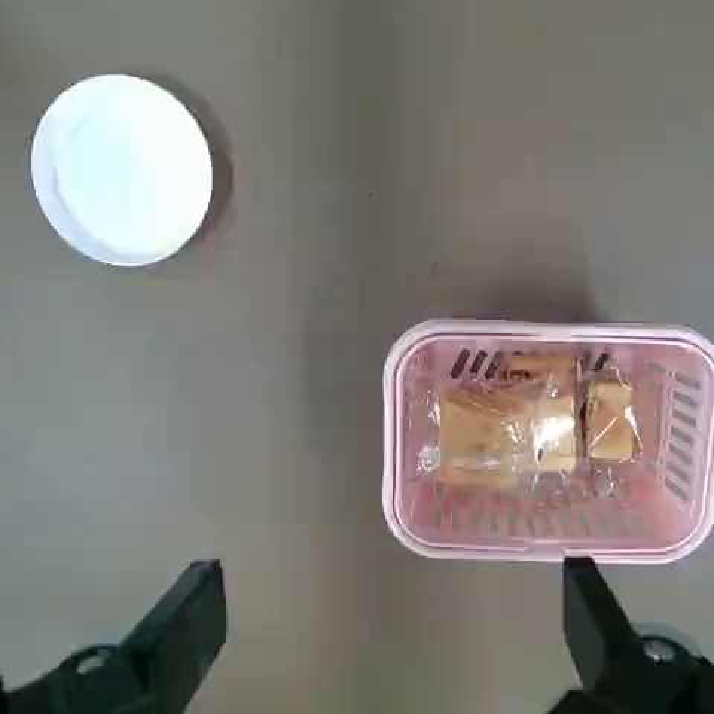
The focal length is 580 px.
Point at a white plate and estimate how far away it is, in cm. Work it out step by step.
Location: (122, 171)
Edge pixels: (53, 102), (189, 237)
Apparent size = sqrt((189 - 53)^2 + (237 - 102)^2) = 192 px
Physical size: about 18.6 cm
Depth = focal length * physical size / apparent size = 580 * 18.6 / 192 = 56.2 cm
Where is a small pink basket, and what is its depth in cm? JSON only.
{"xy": [661, 516], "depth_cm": 49.6}
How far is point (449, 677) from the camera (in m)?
0.671
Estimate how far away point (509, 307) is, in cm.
60.2
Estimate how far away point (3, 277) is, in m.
0.611
